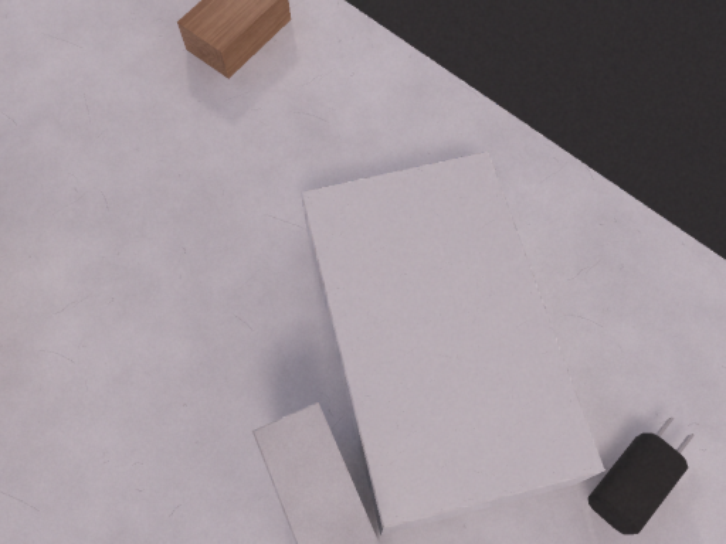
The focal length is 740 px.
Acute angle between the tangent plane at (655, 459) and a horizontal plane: 1°
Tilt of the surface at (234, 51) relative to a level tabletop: 89°
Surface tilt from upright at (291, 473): 90°
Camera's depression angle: 67°
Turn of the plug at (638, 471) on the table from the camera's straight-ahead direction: 44°
